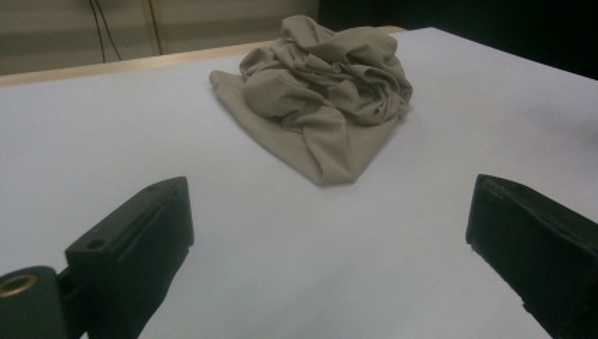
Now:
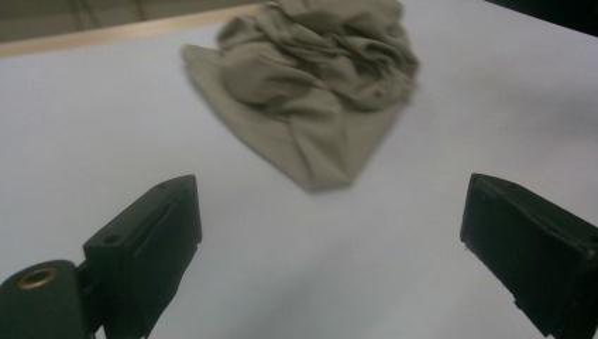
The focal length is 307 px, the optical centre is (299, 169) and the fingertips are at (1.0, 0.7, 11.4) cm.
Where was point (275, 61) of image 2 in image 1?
[291, 82]
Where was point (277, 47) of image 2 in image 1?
[291, 72]
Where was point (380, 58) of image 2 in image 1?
[378, 82]
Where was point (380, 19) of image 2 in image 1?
[378, 50]
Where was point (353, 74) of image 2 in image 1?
[355, 94]
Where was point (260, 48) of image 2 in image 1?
[277, 73]
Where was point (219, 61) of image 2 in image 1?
[242, 84]
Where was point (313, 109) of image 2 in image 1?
[322, 121]
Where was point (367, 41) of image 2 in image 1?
[367, 68]
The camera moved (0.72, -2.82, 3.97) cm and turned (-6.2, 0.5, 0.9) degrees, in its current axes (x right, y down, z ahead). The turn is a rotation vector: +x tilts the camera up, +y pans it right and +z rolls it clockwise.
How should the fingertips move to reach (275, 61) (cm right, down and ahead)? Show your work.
Same point in image 1: (291, 82)
Lens distortion: small
Without the rotation = (291, 82) rotated by (6.2, -0.5, -0.9) degrees = (286, 45)
Shift in y = 45 - 61 = -16 px
Pixels from centre = 45 - 169 = -124 px
Depth = (focal length × move down - pixels from centre × move ahead) / shift = (307 × (-2.82) - (-124) × 3.97) / (-16) = (-865.74 - (-492.28)) / (-16) = -373.46 / (-16) = 23.3 cm
Right of the camera = (x - centre x) × depth / focal length = (275 - 299) × 23.3 / 307 = -1.8 cm
Down from the camera = (y - centre y) × depth / focal length = (61 - 169) × 23.3 / 307 = -8.2 cm
From the fingertips = (right, down, depth) - fingertips = (-1.8, -8.2, 23.3) - (1.0, 0.7, 11.4) = (-2.8, -8.9, 11.9) cm
Would closing now pinch that exact spot? no
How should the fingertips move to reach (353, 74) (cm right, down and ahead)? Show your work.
Same point in image 1: (355, 94)
Lens distortion: small
Without the rotation = (355, 94) rotated by (6.2, -0.5, -0.9) degrees = (353, 57)
Shift in y = 57 - 74 = -17 px
Pixels from centre = 57 - 169 = -112 px
Depth = (focal length × move down - pixels from centre × move ahead) / shift = (307 × (-2.82) - (-112) × 3.97) / (-17) = (-865.74 - (-444.64)) / (-17) = -421.1 / (-17) = 24.8 cm
Right of the camera = (x - centre x) × depth / focal length = (353 - 299) × 24.8 / 307 = 4.4 cm
Down from the camera = (y - centre y) × depth / focal length = (74 - 169) × 24.8 / 307 = -7.7 cm
From the fingertips = (right, down, depth) - fingertips = (4.4, -7.7, 24.8) - (1.0, 0.7, 11.4) = (3.4, -8.4, 13.4) cm
Would closing now pinch that exact spot? no
